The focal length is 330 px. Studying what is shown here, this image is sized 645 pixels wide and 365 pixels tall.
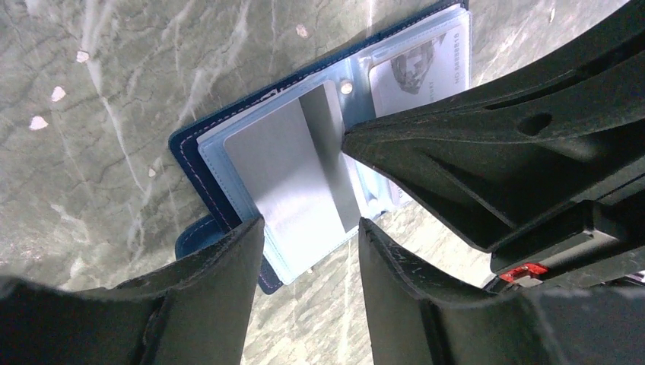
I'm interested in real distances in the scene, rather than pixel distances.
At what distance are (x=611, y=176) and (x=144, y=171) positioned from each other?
15.0 centimetres

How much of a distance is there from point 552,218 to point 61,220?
0.171m

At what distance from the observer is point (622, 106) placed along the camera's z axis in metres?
0.081

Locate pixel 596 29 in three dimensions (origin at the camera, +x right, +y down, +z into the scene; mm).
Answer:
(85, -48, 100)

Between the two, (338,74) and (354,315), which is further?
(354,315)

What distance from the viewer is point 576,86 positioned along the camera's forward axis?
0.310 feet

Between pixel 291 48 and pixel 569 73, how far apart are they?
95 millimetres

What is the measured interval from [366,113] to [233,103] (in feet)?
0.210

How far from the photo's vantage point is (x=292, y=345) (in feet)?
0.730

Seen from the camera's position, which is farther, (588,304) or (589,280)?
(589,280)

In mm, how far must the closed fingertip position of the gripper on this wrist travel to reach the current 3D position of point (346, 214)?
38

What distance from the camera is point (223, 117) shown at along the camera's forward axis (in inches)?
4.96

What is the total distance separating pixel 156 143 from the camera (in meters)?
0.119

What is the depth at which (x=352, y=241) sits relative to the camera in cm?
20.7

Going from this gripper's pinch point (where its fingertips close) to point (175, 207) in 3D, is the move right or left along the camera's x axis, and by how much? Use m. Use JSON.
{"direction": "left", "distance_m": 0.054}

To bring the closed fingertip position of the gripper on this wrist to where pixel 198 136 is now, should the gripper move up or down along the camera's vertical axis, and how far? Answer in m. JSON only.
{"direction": "up", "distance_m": 0.035}

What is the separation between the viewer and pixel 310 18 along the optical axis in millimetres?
129

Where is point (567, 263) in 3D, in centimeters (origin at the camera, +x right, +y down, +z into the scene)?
(8.7, 2.8, 11.5)

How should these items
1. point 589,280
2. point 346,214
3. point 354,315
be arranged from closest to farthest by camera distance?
point 589,280, point 346,214, point 354,315

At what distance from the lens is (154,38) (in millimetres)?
104

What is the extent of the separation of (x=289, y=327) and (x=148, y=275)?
0.149 meters

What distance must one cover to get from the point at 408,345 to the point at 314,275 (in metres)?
0.139

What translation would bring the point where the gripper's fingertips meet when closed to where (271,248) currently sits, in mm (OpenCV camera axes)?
(-19, 14, 12)

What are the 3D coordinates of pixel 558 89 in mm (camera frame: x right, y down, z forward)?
(76, -30, 104)

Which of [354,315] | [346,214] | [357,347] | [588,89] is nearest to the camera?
[588,89]

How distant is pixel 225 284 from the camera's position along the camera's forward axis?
97mm

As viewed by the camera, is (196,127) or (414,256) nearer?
(414,256)
